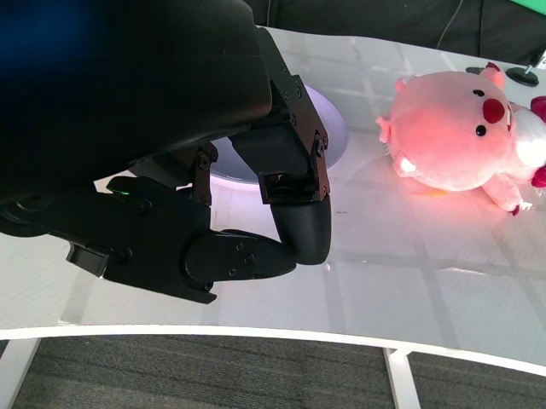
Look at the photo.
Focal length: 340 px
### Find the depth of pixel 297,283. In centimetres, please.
about 25.7cm

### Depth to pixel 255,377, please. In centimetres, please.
about 87.7cm

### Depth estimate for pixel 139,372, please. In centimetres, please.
about 83.5cm

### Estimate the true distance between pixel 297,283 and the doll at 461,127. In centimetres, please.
about 19.6cm

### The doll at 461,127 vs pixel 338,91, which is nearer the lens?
the doll at 461,127

